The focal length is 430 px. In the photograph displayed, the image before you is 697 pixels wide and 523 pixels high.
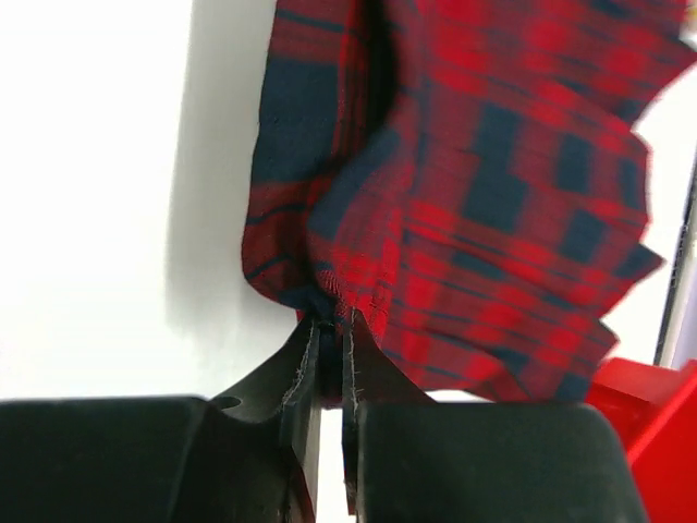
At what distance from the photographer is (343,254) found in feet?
0.591

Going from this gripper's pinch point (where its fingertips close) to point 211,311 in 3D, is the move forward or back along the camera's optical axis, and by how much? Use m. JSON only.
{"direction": "forward", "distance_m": 0.069}

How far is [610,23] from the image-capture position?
0.902 feet

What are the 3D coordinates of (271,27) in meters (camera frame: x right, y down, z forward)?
(-0.039, -0.117, 0.212)

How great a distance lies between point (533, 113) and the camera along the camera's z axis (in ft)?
0.855

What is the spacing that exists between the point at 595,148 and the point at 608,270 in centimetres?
8.8

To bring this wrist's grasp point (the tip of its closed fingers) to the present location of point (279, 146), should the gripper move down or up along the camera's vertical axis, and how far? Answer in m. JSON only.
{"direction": "up", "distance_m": 0.074}

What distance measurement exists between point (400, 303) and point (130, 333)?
137 millimetres

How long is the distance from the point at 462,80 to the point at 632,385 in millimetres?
275

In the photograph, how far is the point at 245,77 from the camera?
0.687ft

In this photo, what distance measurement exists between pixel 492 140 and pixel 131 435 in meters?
0.256

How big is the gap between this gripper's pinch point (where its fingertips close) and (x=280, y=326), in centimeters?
9.8

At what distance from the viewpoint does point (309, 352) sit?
103 mm

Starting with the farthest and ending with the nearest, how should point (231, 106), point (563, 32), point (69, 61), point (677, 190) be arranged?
point (677, 190), point (563, 32), point (231, 106), point (69, 61)

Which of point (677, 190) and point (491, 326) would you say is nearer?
point (491, 326)

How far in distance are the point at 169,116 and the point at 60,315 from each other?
0.328ft

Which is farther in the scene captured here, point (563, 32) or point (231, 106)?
point (563, 32)

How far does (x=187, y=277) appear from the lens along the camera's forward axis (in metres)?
0.210

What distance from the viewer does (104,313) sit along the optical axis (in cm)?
19.3

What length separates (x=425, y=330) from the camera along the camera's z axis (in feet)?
0.825

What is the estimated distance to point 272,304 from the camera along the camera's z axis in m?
0.235

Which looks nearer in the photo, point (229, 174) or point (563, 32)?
point (229, 174)

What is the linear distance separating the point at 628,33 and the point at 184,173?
0.296 m

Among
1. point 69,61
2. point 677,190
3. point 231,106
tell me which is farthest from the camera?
point 677,190

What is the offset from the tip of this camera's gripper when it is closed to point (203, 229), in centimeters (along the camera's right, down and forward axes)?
(-6.7, -3.6, 6.1)

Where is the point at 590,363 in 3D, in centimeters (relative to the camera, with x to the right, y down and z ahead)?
(18.0, 7.4, 31.9)

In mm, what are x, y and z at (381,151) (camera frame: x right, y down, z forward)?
(14, -50, 193)
